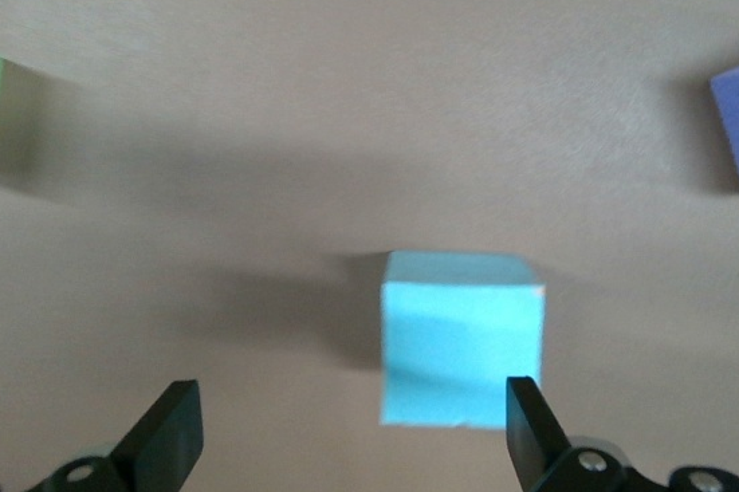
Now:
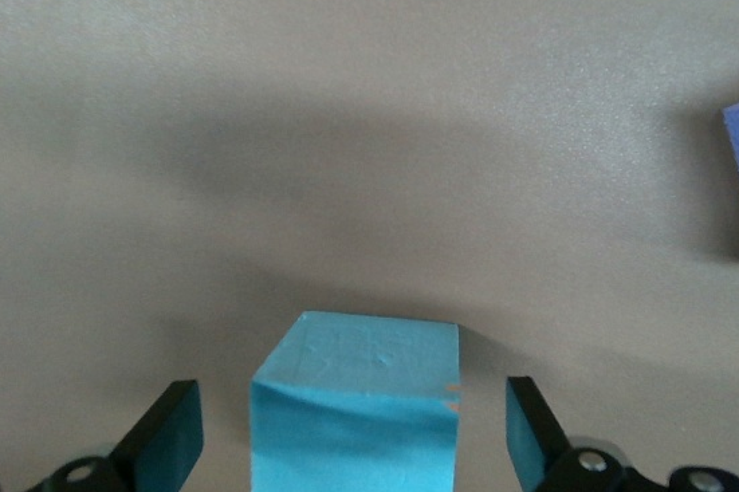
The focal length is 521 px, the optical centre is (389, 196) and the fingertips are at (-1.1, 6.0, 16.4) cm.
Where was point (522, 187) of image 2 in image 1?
[560, 145]
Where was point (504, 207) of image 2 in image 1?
[545, 163]
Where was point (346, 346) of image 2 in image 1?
[442, 266]
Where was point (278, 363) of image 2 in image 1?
[400, 276]
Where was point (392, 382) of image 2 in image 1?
[490, 280]
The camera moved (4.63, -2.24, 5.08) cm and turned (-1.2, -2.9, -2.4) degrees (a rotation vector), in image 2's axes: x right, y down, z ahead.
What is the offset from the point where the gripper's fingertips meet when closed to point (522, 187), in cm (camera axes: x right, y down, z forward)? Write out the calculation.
Same point in image 1: (560, 145)
Lens distortion: small
With the camera's turn undone = (560, 145) rotated by (1.2, 2.9, 2.4) degrees = (592, 141)
Disparity in x = 592 - 522 = 70 px
Pixels from centre = 592 - 389 = 203 px
Depth = (focal length × move right - pixels from centre × move ahead) / disparity = (521 × 4.63 - 203 × 5.08) / 70 = (2412.23 - 1031.24) / 70 = 1380.99 / 70 = 19.7 cm
Right of the camera = (x - centre x) × depth / focal length = (522 - 389) × 19.7 / 521 = 5.0 cm
Down from the camera = (y - centre y) × depth / focal length = (187 - 196) × 19.7 / 521 = -0.3 cm
From the fingertips = (right, down, depth) - fingertips = (5.0, -0.3, 19.7) - (-1.1, 6.0, 16.4) = (6.1, -6.3, 3.3) cm
Is that point where the fingertips would close? no
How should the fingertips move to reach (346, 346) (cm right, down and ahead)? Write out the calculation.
Same point in image 1: (442, 266)
Lens distortion: small
With the camera's turn undone = (442, 266) rotated by (1.2, 2.9, 2.4) degrees = (466, 258)
Disparity in x = 466 - 346 = 120 px
Pixels from centre = 466 - 389 = 77 px
Depth = (focal length × move right - pixels from centre × move ahead) / disparity = (521 × 4.63 - 77 × 5.08) / 120 = (2412.23 - 391.16) / 120 = 2021.07 / 120 = 16.8 cm
Right of the camera = (x - centre x) × depth / focal length = (346 - 389) × 16.8 / 521 = -1.4 cm
Down from the camera = (y - centre y) × depth / focal length = (346 - 196) × 16.8 / 521 = 4.8 cm
From the fingertips = (right, down, depth) - fingertips = (-1.4, 4.8, 16.8) - (-1.1, 6.0, 16.4) = (-0.3, -1.2, 0.4) cm
Is that point where the fingertips would close? maybe
